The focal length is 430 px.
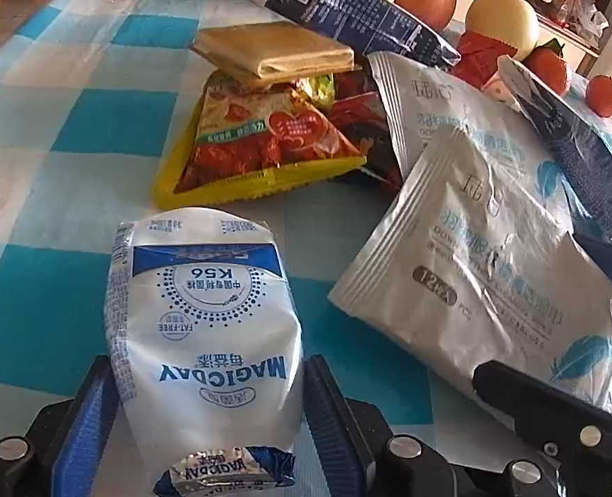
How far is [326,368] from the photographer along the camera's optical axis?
0.112 metres

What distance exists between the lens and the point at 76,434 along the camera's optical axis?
0.073 m

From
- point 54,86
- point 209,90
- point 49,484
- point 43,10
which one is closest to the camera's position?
point 49,484

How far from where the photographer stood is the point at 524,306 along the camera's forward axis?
15.1cm

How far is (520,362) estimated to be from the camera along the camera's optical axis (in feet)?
0.466

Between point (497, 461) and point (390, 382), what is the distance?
0.186 ft

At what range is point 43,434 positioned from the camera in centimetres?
7.0

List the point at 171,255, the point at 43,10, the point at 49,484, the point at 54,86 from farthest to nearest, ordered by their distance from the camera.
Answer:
the point at 43,10
the point at 54,86
the point at 171,255
the point at 49,484

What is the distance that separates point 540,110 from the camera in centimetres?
20.7

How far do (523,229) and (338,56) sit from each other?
11.0cm

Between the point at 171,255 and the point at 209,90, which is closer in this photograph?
the point at 171,255

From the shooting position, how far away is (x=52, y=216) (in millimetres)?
149

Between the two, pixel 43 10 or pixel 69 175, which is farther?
pixel 43 10

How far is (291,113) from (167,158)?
0.054 m

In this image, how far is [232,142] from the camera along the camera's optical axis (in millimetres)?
160

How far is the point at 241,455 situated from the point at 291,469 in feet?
0.048

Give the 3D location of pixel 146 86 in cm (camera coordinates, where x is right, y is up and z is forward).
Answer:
(-8.6, 9.3, 21.6)

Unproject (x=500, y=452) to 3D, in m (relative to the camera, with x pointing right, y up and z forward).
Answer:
(0.080, -0.076, 0.140)

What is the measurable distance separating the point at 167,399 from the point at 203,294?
32 millimetres

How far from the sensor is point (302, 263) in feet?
0.551

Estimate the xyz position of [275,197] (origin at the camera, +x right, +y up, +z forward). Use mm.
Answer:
(-13, 22, 186)

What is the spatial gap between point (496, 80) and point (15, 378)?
1.005 ft
